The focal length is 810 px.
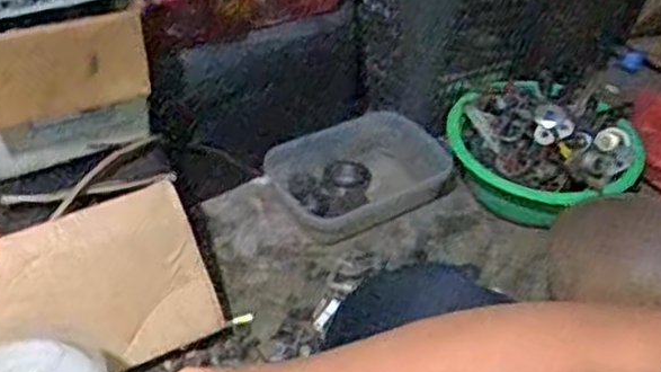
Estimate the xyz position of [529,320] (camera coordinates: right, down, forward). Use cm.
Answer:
(9.8, 6.6, 39.5)

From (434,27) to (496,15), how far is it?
8.9 centimetres

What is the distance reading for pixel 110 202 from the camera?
0.912m

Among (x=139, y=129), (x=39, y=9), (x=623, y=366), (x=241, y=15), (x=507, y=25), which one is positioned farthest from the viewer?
(x=507, y=25)

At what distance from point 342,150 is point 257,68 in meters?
0.170

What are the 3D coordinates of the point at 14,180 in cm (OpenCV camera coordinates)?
(-34.5, -0.6, 89.5)

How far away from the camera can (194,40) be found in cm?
106.1

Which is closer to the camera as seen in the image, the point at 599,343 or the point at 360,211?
the point at 599,343

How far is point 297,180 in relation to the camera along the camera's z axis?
3.775 ft

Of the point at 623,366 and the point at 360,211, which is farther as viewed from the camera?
the point at 360,211

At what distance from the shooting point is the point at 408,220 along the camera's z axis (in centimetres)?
109.6

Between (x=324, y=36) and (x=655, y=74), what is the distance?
1.896 feet

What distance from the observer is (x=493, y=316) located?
401 mm

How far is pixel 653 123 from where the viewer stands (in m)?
1.159

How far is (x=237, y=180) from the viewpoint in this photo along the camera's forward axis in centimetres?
113.7

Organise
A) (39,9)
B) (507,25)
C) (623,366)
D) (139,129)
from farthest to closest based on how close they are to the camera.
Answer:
(507,25) → (139,129) → (39,9) → (623,366)

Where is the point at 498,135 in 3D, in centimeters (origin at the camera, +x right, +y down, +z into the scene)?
(22.9, -6.8, 109.3)

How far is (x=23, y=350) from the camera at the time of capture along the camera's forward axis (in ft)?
2.661

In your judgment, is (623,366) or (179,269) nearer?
(623,366)

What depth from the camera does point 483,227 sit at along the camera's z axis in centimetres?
109.0

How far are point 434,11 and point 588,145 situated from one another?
0.917ft

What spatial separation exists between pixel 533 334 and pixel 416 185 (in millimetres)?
745

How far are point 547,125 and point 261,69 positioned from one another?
0.398 m
